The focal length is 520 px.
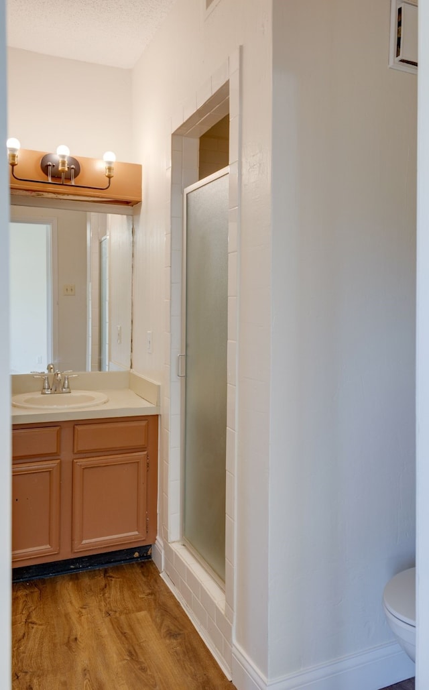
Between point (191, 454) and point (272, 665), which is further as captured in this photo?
point (191, 454)

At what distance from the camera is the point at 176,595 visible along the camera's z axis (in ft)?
7.99

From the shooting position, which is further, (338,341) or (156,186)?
(156,186)

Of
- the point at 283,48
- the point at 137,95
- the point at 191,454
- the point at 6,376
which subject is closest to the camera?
the point at 6,376

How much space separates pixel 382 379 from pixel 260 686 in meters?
1.07

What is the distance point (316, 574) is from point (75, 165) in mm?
2331

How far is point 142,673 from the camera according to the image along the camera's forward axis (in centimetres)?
192

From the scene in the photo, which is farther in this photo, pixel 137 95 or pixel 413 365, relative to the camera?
pixel 137 95

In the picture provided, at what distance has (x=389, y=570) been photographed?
1856 mm

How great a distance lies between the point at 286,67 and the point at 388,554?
1.66 metres

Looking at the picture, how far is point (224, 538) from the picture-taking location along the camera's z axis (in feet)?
6.88

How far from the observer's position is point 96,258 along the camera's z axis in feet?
10.2

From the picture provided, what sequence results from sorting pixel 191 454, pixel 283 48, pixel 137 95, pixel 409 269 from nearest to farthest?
pixel 283 48, pixel 409 269, pixel 191 454, pixel 137 95

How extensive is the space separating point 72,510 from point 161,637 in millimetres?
784

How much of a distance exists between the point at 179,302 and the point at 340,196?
1.04m

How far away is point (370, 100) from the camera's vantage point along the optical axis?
1745mm

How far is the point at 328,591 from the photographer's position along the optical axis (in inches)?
68.0

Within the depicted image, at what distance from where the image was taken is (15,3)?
2.41 m

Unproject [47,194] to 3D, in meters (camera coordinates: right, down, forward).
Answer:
(-0.92, -0.83, 2.88)

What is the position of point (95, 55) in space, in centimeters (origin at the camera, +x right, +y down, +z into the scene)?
(-67, -162, 292)

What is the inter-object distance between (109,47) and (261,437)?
92.2 inches

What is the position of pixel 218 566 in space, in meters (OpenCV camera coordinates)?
(0.02, 0.91, 2.15)

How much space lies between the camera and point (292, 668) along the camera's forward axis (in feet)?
5.47
